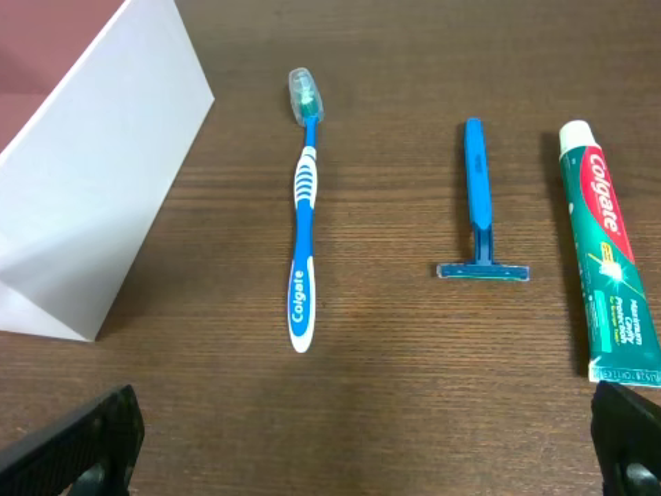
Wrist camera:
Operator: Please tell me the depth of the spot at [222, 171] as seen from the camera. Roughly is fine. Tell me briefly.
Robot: 287 mm.
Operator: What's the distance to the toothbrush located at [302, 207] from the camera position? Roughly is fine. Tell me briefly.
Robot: About 247 mm.
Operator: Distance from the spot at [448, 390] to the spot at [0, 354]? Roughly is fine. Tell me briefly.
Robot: Just about 222 mm.
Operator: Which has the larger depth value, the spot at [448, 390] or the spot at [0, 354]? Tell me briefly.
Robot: Probably the spot at [0, 354].
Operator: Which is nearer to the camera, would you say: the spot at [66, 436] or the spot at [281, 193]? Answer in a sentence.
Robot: I'd say the spot at [66, 436].
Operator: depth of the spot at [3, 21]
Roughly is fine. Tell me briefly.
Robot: Approximately 308 mm.
